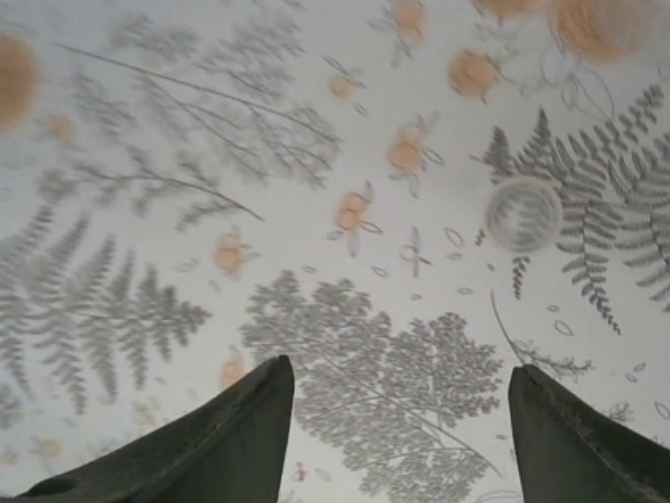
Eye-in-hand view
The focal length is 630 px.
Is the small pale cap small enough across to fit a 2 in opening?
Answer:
Yes.
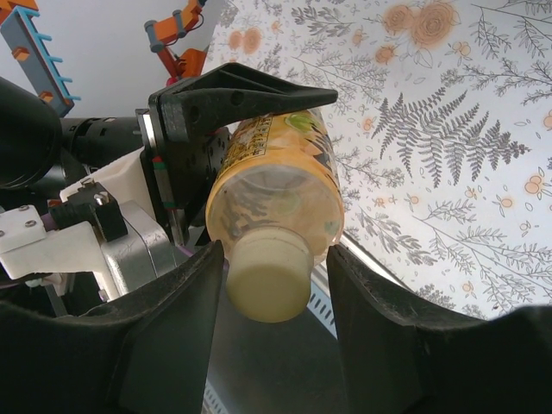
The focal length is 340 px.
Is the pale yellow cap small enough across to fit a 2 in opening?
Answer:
Yes.
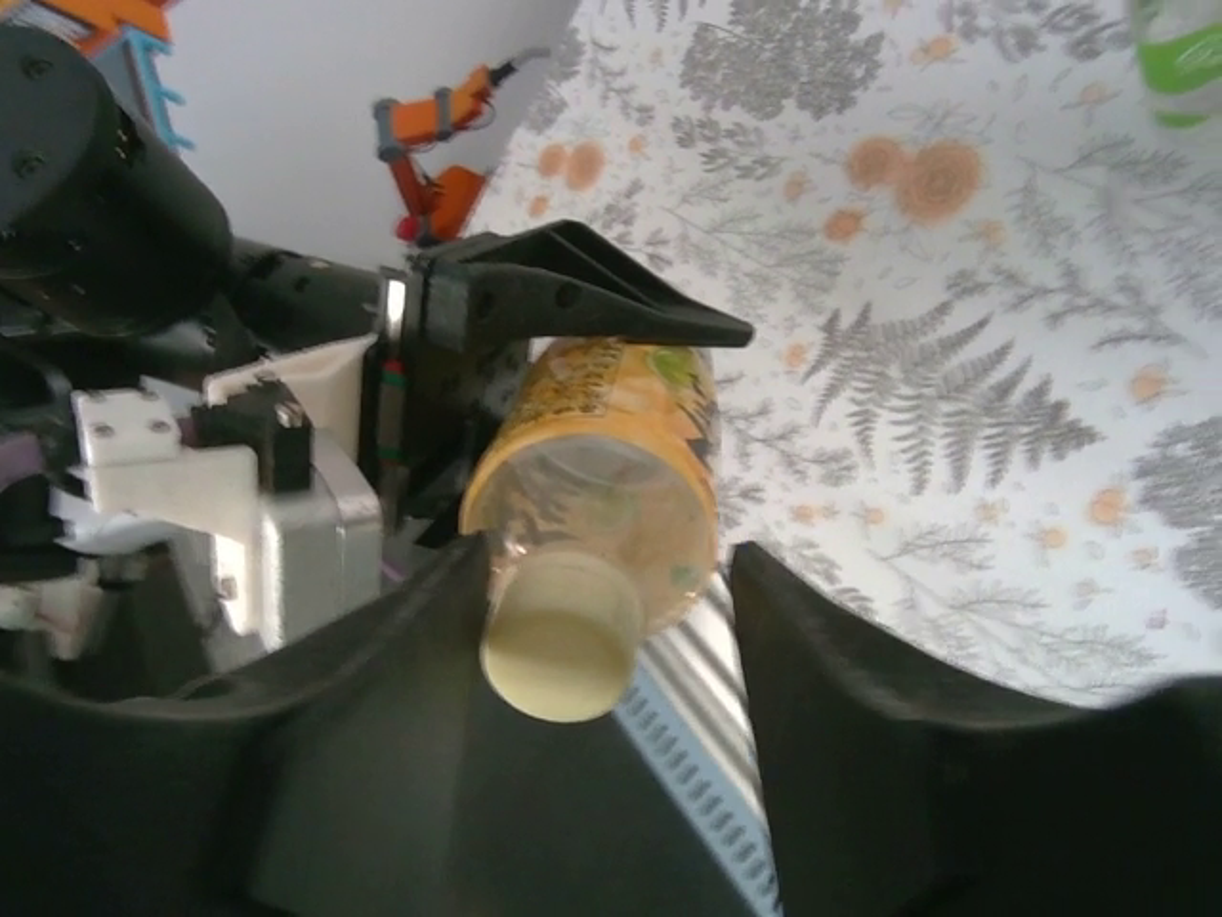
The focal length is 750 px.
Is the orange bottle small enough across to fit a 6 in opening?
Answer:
Yes.
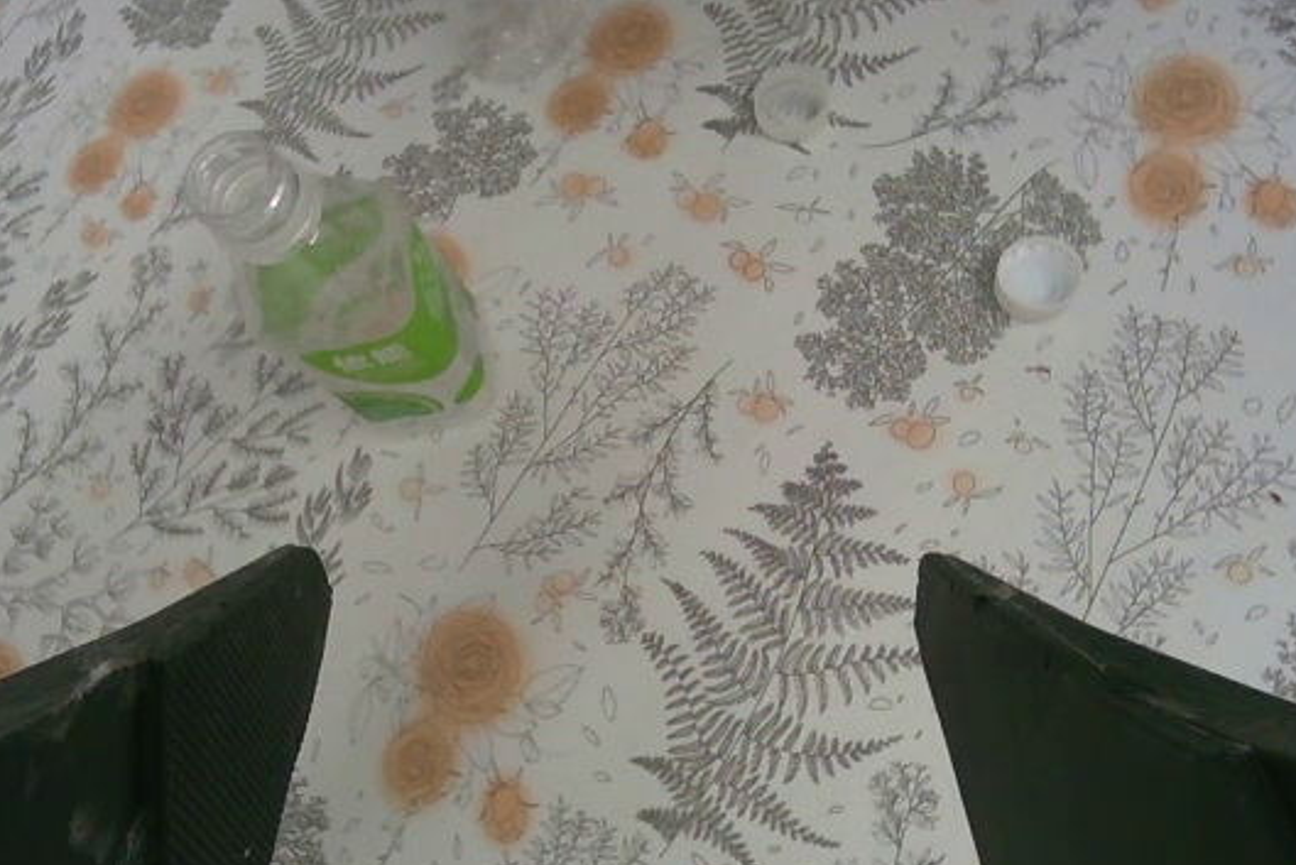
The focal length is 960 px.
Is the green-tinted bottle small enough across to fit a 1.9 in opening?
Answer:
No.
